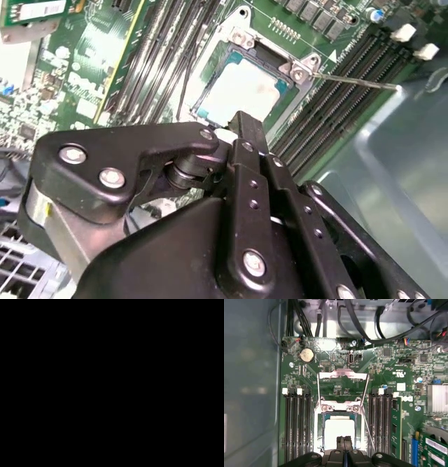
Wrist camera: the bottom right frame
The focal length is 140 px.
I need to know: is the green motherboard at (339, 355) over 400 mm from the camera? nope
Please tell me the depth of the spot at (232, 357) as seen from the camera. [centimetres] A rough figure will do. roughly 11 cm
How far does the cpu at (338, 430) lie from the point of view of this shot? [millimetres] roughly 201 mm
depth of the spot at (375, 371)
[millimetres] roughly 213 mm
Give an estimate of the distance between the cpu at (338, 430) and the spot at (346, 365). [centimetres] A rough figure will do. roughly 10 cm
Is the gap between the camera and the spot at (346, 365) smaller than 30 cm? yep
